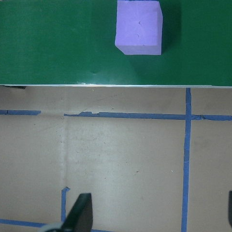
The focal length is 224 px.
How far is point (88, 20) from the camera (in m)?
0.370
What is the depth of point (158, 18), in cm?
30.0
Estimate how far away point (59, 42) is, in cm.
37.9
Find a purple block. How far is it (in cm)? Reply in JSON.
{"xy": [138, 26], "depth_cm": 30.0}
